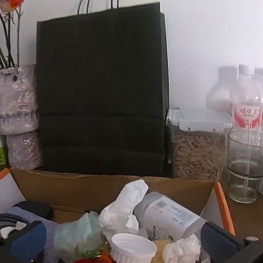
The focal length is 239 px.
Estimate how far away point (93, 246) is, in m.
0.237
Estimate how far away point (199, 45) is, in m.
0.425
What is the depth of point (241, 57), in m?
0.411
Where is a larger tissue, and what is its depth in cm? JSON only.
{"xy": [124, 208], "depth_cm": 26.2}
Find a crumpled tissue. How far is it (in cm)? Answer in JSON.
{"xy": [183, 253], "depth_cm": 19.5}
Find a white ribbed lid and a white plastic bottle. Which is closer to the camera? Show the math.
White ribbed lid: at (132, 250), depth ≈ 19.2 cm
White plastic bottle: at (169, 214), depth ≈ 25.1 cm
Comparison: 19.2 < 25.1
Answer: white ribbed lid
